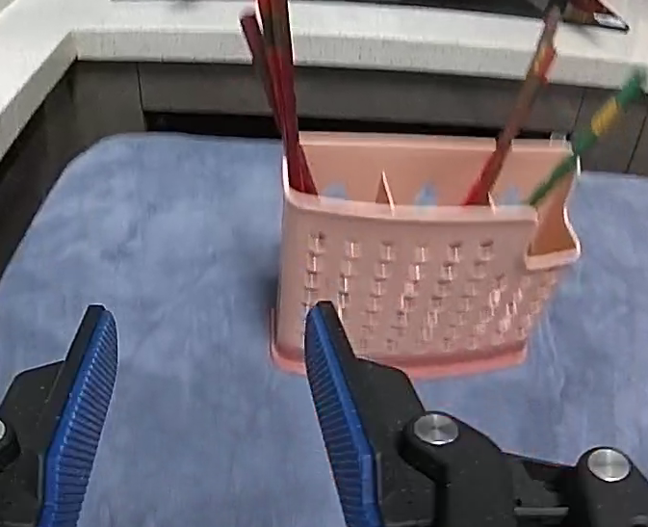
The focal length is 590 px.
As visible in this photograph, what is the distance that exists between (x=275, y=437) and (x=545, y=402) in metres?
0.19

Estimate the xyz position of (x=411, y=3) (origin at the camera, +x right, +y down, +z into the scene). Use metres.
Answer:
(0.129, -0.342, 0.741)

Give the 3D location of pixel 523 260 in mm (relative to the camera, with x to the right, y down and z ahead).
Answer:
(118, 2, 336)

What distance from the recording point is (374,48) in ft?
2.19

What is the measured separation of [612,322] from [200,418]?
12.99 inches

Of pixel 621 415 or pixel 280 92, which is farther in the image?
pixel 621 415

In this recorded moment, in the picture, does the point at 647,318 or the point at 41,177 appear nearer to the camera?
the point at 647,318

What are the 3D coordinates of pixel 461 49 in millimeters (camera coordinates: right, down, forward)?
(174, -249, 672)

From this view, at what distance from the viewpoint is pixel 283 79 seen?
0.29 metres

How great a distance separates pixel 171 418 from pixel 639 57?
73.2 cm

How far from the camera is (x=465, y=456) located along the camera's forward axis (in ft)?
0.27

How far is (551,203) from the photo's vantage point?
0.38 m

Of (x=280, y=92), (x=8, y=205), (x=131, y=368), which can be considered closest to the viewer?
(x=280, y=92)

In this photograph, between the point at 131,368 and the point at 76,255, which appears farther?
the point at 76,255

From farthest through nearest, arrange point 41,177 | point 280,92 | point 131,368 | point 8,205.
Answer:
point 41,177, point 8,205, point 131,368, point 280,92

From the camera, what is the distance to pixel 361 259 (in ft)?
1.06

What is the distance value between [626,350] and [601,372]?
0.118ft

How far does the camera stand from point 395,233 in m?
0.31

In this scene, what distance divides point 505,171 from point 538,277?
2.74 inches

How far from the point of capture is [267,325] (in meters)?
0.42

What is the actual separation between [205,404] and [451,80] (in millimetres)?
521

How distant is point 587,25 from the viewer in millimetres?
761

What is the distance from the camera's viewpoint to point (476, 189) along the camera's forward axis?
355mm
